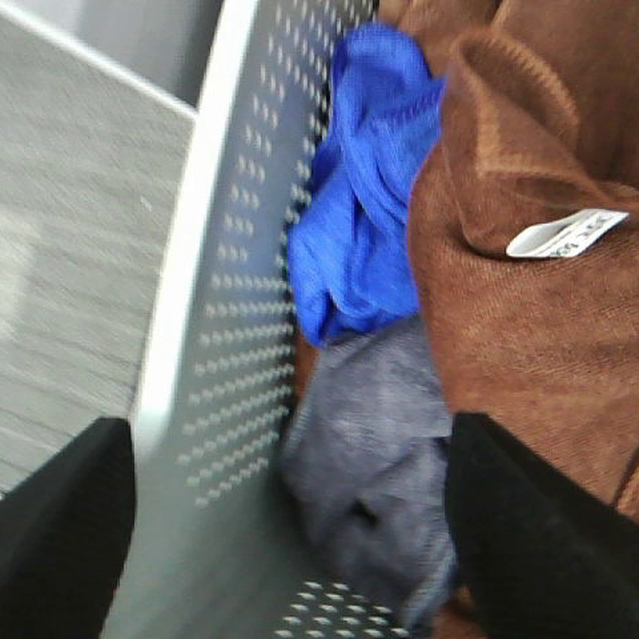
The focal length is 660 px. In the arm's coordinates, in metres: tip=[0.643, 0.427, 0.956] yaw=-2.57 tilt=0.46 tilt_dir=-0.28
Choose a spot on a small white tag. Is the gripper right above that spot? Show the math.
Small white tag: at (563, 238)
Going straight down, the gripper lands at: (391, 366)
Error right in the image ≈ 0.056 m
Error up in the image ≈ 0.047 m
Image right, in the arm's axes = (cos(yaw), sin(yaw)) = (cos(-2.57), sin(-2.57)) = (-0.841, -0.541)
Image up, in the arm's axes = (-sin(yaw), cos(yaw)) = (0.541, -0.841)
Move = error right * image right + error up * image up = 0.056 * (-0.841, -0.541) + 0.047 * (0.541, -0.841) = (-0.022, -0.070) m
New position = tip + move = (0.643, 0.427) + (-0.022, -0.070) = (0.621, 0.357) m
Distance to move = sqrt((-0.022)^2 + (-0.070)^2) = 0.073 m
Lined up (within 0.02 m)? 0.073 >= 0.02, so no
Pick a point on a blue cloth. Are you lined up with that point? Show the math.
Blue cloth: at (348, 258)
Going straight down, the gripper lands at: (391, 366)
Error right in the image ≈ -0.021 m
Error up in the image ≈ 0.042 m
Image right, in the arm's axes = (cos(yaw), sin(yaw)) = (cos(-2.57), sin(-2.57)) = (-0.841, -0.541)
Image up, in the arm's axes = (-sin(yaw), cos(yaw)) = (0.541, -0.841)
Move = error right * image right + error up * image up = -0.021 * (-0.841, -0.541) + 0.042 * (0.541, -0.841) = (0.040, -0.024) m
New position = tip + move = (0.643, 0.427) + (0.040, -0.024) = (0.683, 0.403) m
Distance to move = sqrt(0.040^2 + (-0.024)^2) = 0.047 m
Lined up (within 0.02 m)? 0.047 >= 0.02, so no
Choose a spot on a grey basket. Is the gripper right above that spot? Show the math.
Grey basket: at (220, 565)
Going straight down, the gripper lands at: (391, 366)
Error right in the image ≈ -0.063 m
Error up in the image ≈ -0.079 m
Image right, in the arm's axes = (cos(yaw), sin(yaw)) = (cos(-2.57), sin(-2.57)) = (-0.841, -0.541)
Image up, in the arm's axes = (-sin(yaw), cos(yaw)) = (0.541, -0.841)
Move = error right * image right + error up * image up = -0.063 * (-0.841, -0.541) + (-0.079) * (0.541, -0.841) = (0.010, 0.101) m
New position = tip + move = (0.643, 0.427) + (0.010, 0.101) = (0.653, 0.528) m
Distance to move = sqrt(0.010^2 + 0.101^2) = 0.101 m
Lined up (within 0.02 m)? 0.101 >= 0.02, so no
